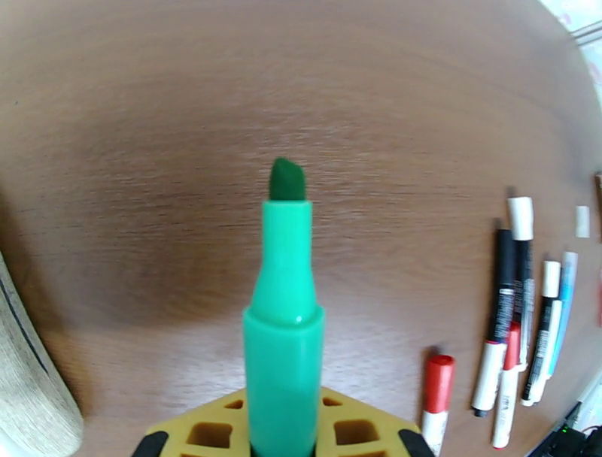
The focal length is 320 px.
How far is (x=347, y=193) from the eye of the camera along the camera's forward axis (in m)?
0.159

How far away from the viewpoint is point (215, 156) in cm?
14.3

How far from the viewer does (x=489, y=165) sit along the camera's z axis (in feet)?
0.613

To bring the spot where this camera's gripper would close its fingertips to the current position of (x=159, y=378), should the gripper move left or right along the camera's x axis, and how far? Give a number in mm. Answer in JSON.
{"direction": "left", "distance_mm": 65}

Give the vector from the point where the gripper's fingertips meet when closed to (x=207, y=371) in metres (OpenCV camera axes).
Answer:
(-0.041, 0.017, 0.053)

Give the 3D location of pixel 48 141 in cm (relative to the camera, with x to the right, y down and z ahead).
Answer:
(-12.2, -5.0, 12.1)

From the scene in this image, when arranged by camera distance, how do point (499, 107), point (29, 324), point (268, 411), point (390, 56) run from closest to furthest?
1. point (268, 411)
2. point (29, 324)
3. point (390, 56)
4. point (499, 107)

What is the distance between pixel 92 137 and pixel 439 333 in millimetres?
226

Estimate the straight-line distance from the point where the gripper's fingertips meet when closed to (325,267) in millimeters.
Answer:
76

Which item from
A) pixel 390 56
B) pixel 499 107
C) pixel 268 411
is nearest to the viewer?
pixel 268 411

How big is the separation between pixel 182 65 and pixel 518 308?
11.04 inches

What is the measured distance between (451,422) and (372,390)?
0.309 feet

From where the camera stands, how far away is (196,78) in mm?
139

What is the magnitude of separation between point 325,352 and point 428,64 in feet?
0.638

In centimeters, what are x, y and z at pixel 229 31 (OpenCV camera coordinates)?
(-3.0, -11.3, 14.3)

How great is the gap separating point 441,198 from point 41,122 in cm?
23.4

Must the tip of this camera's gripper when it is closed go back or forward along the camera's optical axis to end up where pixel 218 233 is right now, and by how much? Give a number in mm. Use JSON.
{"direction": "forward", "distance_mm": 53}

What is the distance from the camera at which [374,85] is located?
0.163 metres

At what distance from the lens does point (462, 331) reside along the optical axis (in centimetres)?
18.2

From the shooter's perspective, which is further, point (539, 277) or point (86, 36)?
point (539, 277)

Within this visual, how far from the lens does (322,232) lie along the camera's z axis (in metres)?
0.156

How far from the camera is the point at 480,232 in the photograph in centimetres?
18.4

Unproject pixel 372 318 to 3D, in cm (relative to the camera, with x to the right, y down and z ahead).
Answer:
(4.7, 4.3, 16.3)

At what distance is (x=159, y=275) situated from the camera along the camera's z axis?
137 millimetres

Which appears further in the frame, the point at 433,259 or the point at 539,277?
the point at 539,277

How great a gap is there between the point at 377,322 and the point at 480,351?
0.340ft
